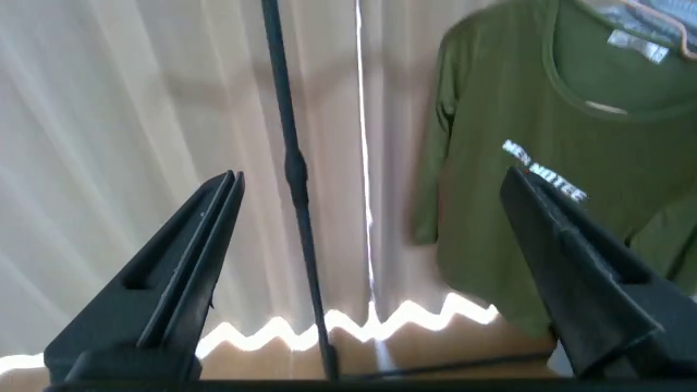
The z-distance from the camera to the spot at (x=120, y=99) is 648 millimeters.
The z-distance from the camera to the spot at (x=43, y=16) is 564 millimeters.
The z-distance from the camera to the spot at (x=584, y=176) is 437 millimeters.
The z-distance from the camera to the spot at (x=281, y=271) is 928 millimeters.
